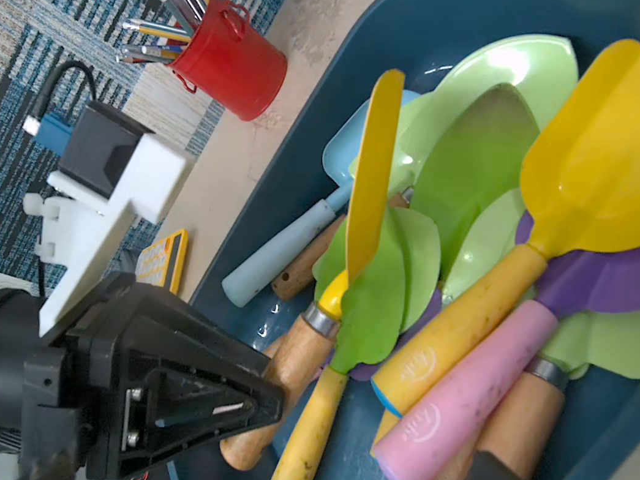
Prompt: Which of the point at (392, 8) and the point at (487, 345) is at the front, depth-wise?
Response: the point at (487, 345)

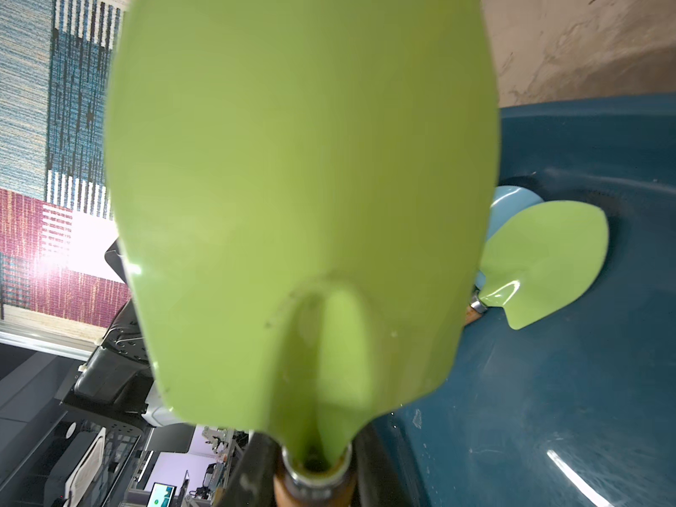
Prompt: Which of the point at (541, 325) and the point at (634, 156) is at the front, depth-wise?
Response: the point at (634, 156)

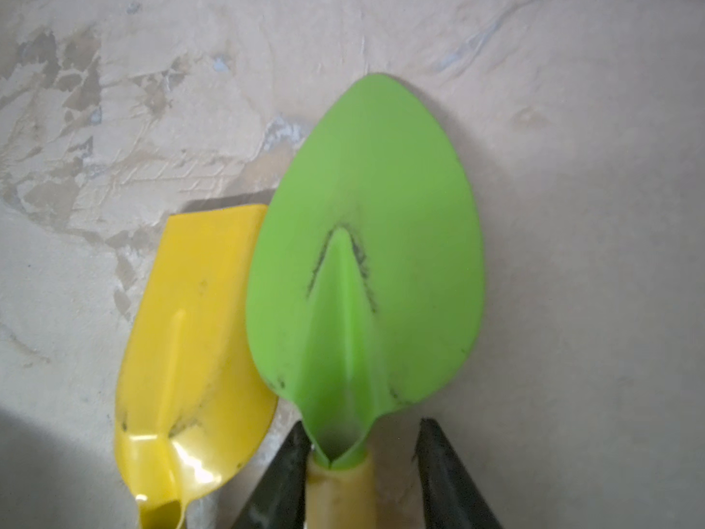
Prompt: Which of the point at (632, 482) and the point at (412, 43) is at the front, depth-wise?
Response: the point at (632, 482)

